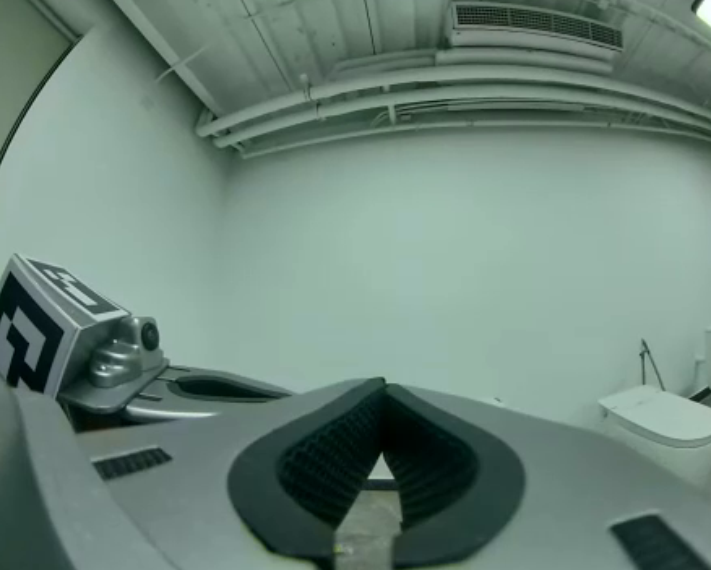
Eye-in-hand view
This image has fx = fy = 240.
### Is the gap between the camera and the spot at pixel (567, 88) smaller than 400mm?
No

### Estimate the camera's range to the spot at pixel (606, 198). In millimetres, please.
1169

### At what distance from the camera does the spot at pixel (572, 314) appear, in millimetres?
1186

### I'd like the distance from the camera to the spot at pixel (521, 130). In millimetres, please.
1371

